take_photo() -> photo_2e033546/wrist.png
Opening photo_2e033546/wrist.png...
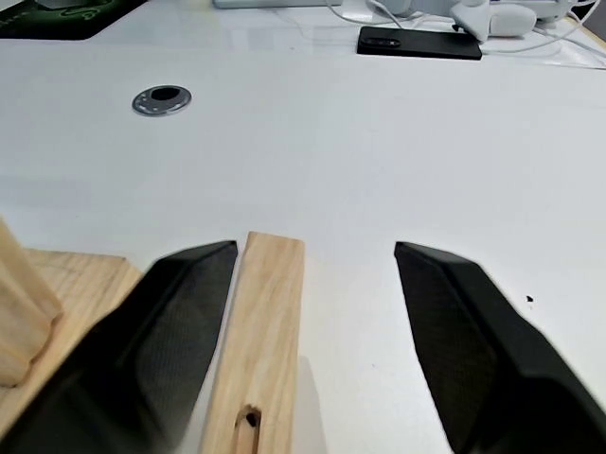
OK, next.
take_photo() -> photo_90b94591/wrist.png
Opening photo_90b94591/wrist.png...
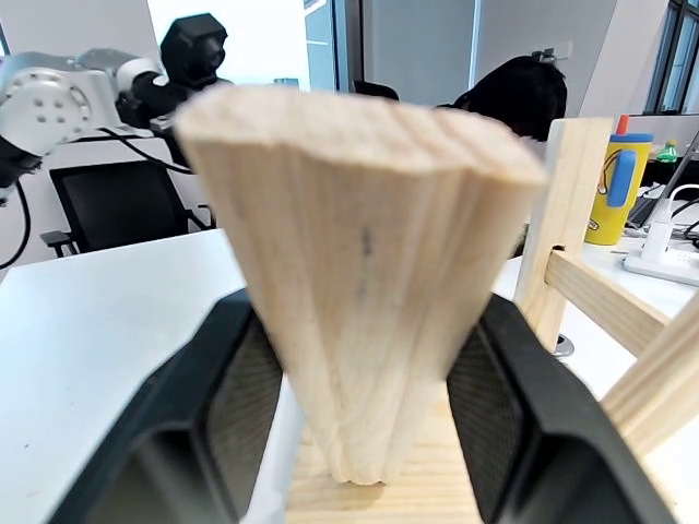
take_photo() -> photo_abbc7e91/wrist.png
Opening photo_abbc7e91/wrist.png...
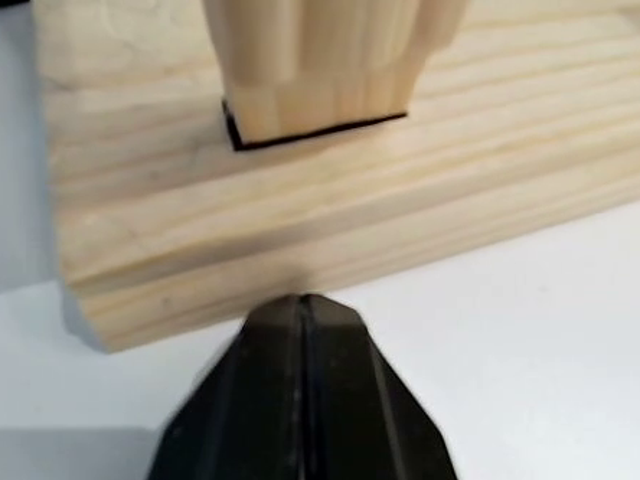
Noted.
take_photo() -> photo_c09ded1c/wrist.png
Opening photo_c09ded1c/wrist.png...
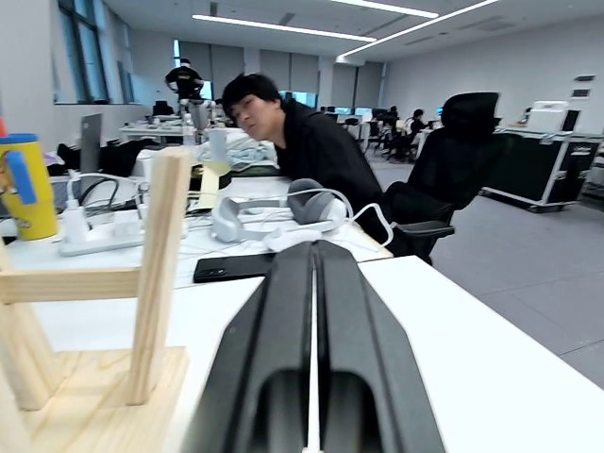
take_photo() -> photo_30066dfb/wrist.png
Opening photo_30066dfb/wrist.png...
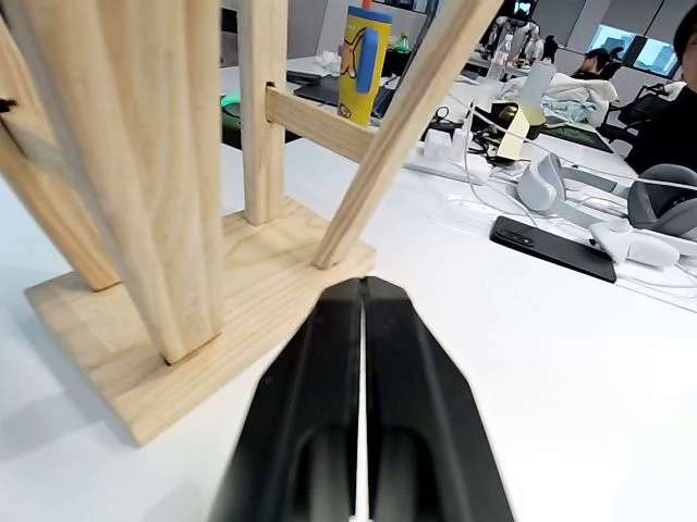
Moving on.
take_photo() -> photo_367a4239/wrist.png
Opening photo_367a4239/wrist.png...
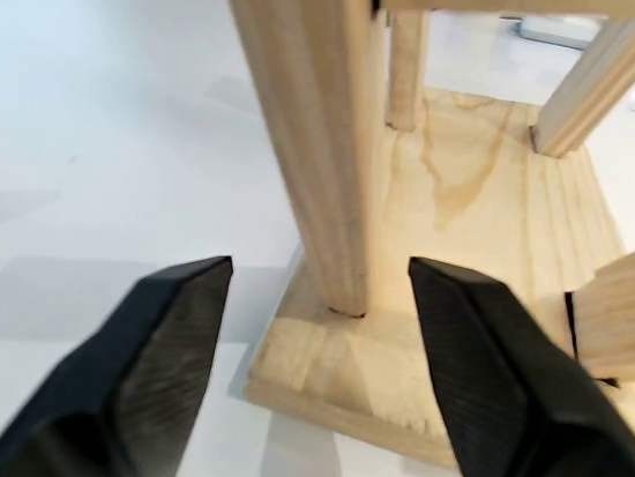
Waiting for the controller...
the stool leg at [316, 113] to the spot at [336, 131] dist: 0.5 cm
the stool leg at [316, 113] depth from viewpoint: 6.2 cm
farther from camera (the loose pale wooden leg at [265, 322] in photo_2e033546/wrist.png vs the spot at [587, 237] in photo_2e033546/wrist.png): the spot at [587, 237] in photo_2e033546/wrist.png
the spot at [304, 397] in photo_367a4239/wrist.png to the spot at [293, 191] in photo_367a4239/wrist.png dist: 6.6 cm
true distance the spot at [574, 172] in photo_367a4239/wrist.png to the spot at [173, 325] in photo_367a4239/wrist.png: 21.9 cm
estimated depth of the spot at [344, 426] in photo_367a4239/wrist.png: 11.4 cm
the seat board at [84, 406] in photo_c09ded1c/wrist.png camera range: 23.5 cm
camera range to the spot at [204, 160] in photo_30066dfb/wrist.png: 13.1 cm
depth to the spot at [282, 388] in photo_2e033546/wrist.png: 12.4 cm
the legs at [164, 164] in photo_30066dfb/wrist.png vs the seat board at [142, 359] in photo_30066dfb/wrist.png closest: the legs
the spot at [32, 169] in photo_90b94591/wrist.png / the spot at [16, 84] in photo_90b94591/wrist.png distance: 8.5 cm
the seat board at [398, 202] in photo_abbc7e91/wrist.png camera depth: 8.9 cm
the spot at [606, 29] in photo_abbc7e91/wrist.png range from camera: 13.0 cm
